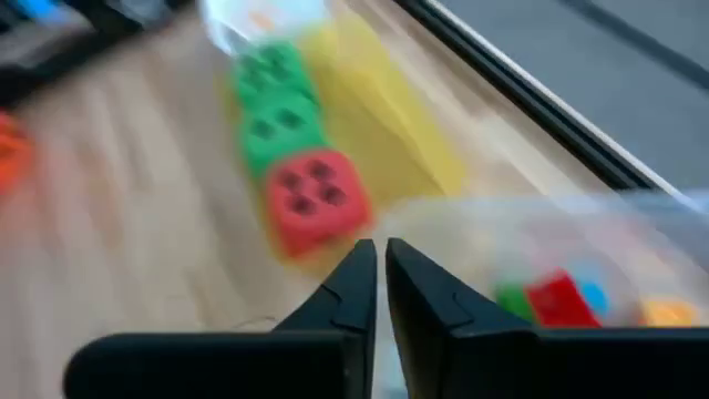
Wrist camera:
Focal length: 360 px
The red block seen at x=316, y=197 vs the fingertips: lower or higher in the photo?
Higher
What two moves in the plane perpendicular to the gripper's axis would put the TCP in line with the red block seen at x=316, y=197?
Left by 4.0 centimetres, then down by 4.7 centimetres
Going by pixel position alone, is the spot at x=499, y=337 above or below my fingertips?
Below
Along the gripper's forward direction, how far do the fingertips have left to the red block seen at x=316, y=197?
18.1 centimetres
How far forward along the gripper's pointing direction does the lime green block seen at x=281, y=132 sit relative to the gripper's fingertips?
23.7 centimetres
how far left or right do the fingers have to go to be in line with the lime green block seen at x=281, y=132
Left by 7.5 centimetres
